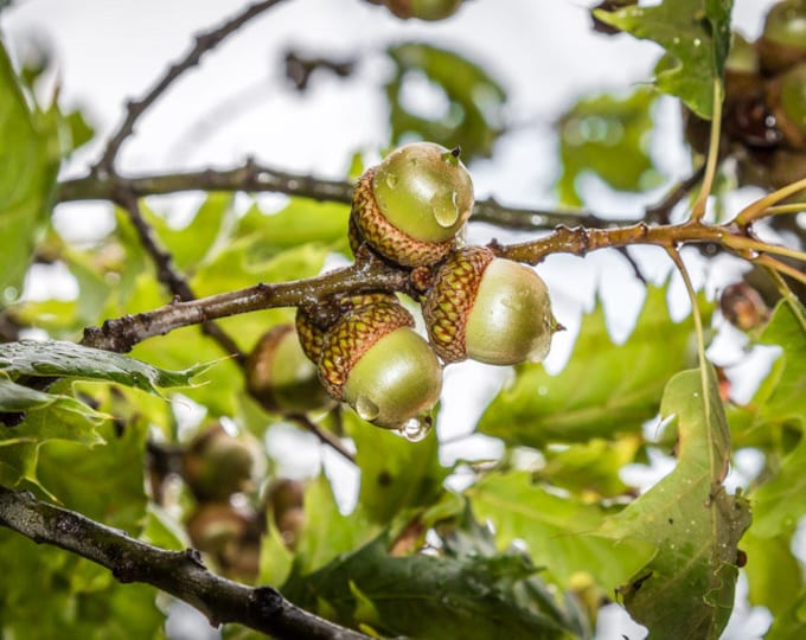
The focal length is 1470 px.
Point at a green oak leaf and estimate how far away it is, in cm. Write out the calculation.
Position in the image: (688, 520)
Edge pixels: (676, 637), (699, 371)
Apparent size = √((699 - 676)² + (637 - 371)²) = 267 px
True size ≈ 4.9 cm
Distance from the camera = focal length · true size / apparent size = 1470 · 4.9 / 267 = 27.0 cm
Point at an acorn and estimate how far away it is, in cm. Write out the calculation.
Position in the image: (488, 309)
Edge pixels: (429, 289), (552, 332)
Apparent size = √((552 - 429)² + (332 - 289)²) = 130 px
True size ≈ 2.3 cm
Distance from the camera = focal length · true size / apparent size = 1470 · 2.3 / 130 = 26.0 cm
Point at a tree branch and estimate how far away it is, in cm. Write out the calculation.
Position in the image: (390, 277)
Edge pixels: (87, 330), (736, 230)
Apparent size = √((736 - 87)² + (330 - 230)²) = 657 px
True size ≈ 12.1 cm
Distance from the camera = focal length · true size / apparent size = 1470 · 12.1 / 657 = 27.1 cm
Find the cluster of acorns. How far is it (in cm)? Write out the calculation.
Position in the image: (451, 299)
Edge pixels: (377, 424), (458, 152)
Apparent size = √((458 - 377)² + (424 - 152)²) = 284 px
True size ≈ 5.1 cm
Distance from the camera = focal length · true size / apparent size = 1470 · 5.1 / 284 = 26.4 cm
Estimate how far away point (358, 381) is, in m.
0.264
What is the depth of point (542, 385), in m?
0.364
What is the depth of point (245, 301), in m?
0.262
